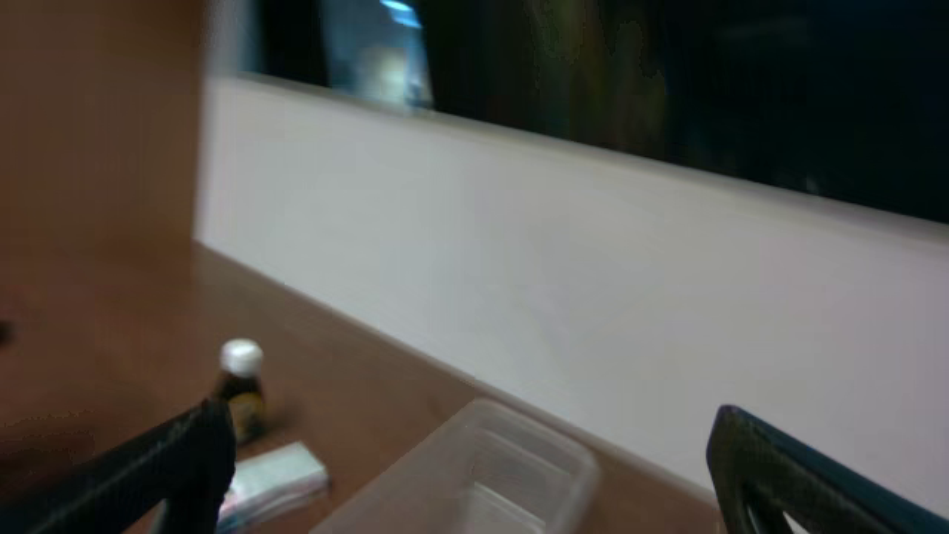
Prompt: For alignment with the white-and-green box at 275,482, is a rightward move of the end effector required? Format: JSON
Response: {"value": false}

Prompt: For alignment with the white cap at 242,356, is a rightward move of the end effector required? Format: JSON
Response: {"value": false}

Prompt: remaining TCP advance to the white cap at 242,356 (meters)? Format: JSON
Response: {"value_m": 0.32}

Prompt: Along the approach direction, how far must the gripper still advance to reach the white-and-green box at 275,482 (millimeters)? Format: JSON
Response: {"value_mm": 237}

